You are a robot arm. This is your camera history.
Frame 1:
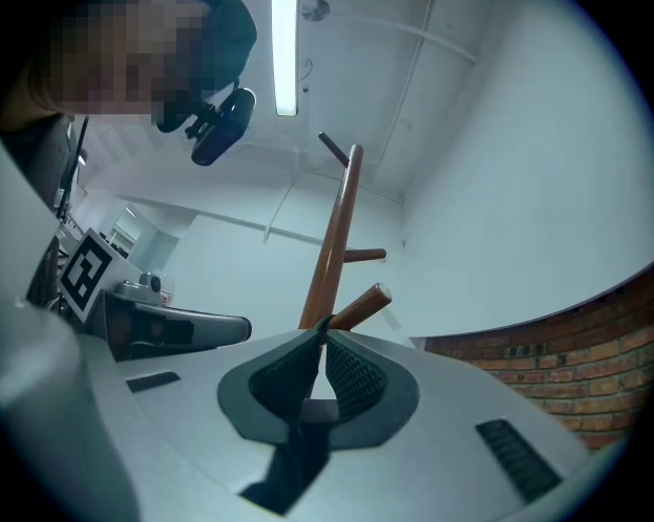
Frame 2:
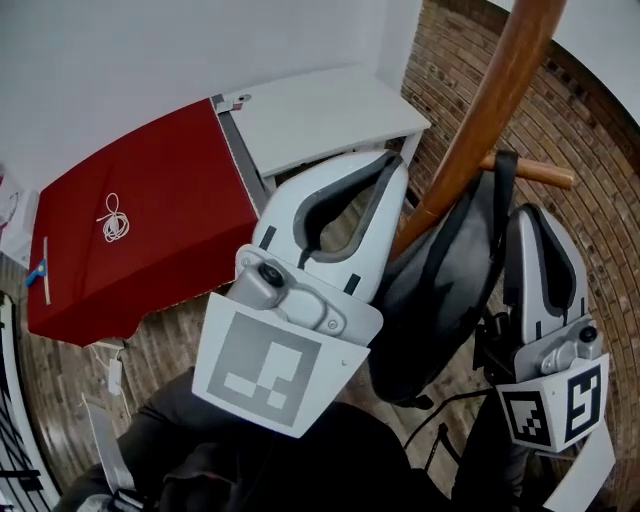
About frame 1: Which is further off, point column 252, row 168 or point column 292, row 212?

point column 252, row 168

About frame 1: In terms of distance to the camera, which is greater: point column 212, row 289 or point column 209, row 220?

point column 209, row 220

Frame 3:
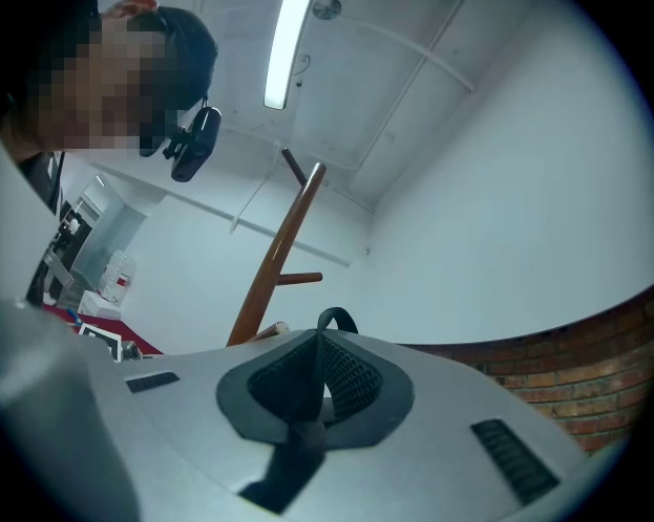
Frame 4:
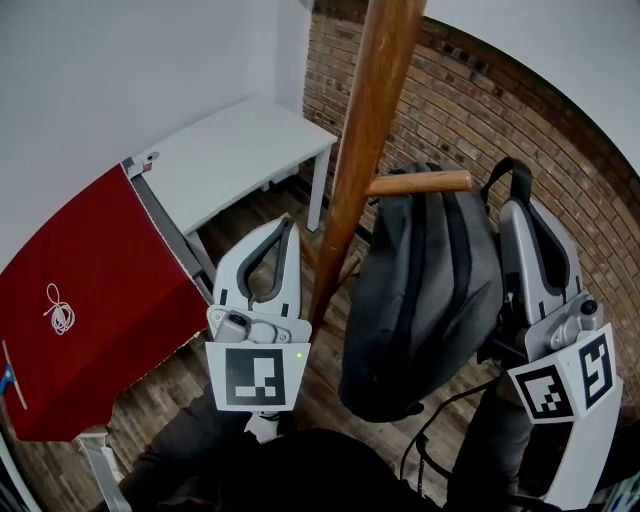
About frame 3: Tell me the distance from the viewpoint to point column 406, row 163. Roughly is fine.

1.4 m

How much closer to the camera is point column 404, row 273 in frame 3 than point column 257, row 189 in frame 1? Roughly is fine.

0.7 m

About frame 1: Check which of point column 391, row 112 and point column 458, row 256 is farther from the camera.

point column 391, row 112

